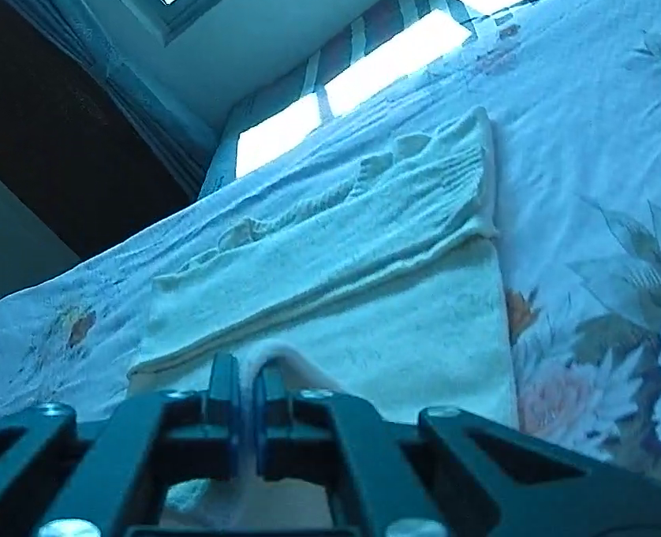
Q: What's the extra depth of the point at x=82, y=143 beyond the point at x=102, y=297?
A: Around 1.63 m
Q: camera to the point at x=60, y=85 distance pls
A: Around 2.22 m
Q: Now find how far the point at x=202, y=28 is from the point at x=102, y=297.
A: Around 1.58 m
